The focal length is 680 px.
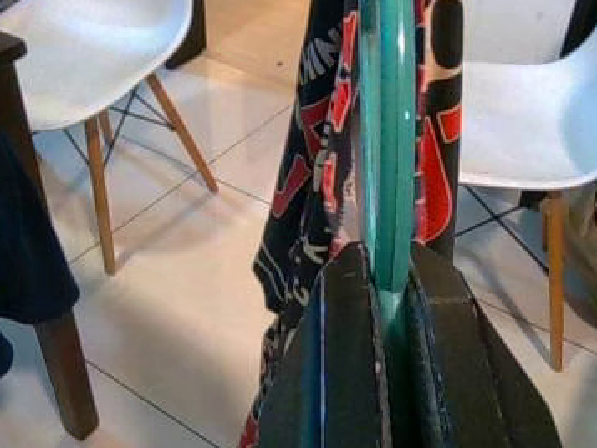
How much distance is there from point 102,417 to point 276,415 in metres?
1.12

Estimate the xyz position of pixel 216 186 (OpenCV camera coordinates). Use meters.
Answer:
(-0.182, -0.087, 1.521)

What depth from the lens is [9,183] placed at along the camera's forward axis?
733mm

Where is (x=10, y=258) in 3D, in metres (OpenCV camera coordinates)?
(-0.310, 0.035, 0.750)

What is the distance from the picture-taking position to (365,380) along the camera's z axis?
7.4 centimetres

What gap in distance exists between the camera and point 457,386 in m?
0.07

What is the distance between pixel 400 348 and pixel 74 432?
1.09m

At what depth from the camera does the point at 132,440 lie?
108.8 cm

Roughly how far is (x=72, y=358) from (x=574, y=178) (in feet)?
2.46

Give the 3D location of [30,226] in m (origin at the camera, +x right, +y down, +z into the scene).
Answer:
(-0.309, 0.001, 0.801)

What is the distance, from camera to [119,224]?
1446 mm

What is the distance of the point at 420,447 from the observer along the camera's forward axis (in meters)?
0.07

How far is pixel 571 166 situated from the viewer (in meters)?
0.99

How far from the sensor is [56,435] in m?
1.08

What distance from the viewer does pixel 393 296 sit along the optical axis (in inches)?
3.44
